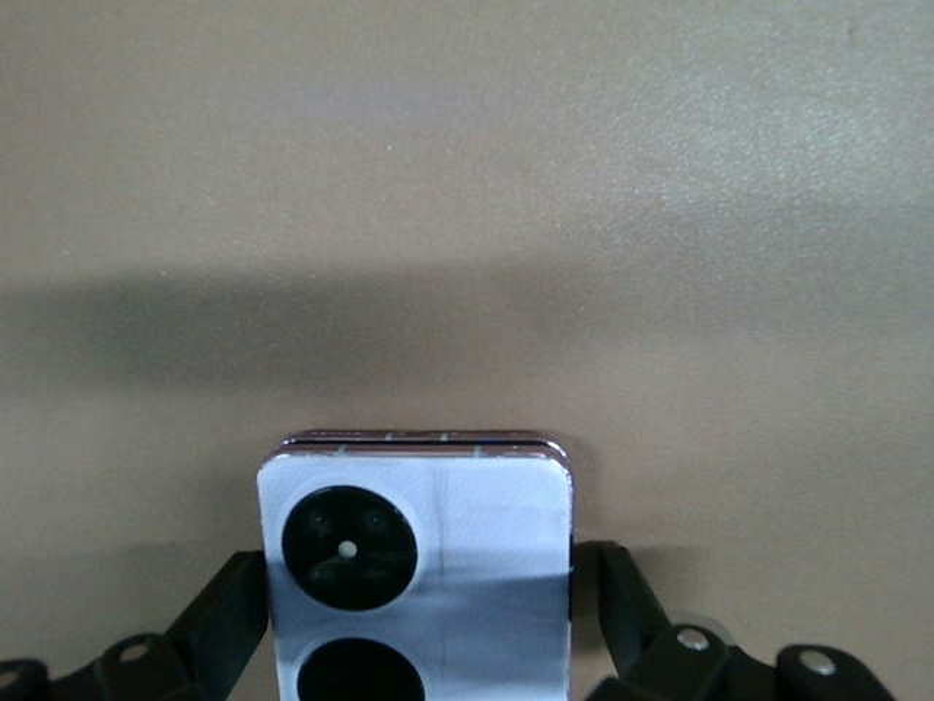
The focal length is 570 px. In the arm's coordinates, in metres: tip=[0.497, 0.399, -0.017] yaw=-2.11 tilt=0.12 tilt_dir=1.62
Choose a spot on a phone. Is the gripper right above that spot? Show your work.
Phone: pixel (419, 546)
Where the gripper would land: (433, 558)
Error right in the picture ≈ 0.002 m
Error up in the picture ≈ 0.022 m
Picture right, in the arm's axes = (cos(yaw), sin(yaw)) = (cos(-2.11), sin(-2.11)) = (-0.513, -0.858)
Picture up, in the arm's axes = (-sin(yaw), cos(yaw)) = (0.858, -0.513)
Move = error right * picture right + error up * picture up = 0.002 * (-0.513, -0.858) + 0.022 * (0.858, -0.513) = (0.018, -0.013) m
Target = tip + move = (0.497, 0.399) + (0.018, -0.013) = (0.515, 0.386) m
Distance to move = sqrt(0.018^2 + (-0.013)^2) = 0.022 m
Lined up (within 0.02 m)? 0.022 >= 0.02, so no
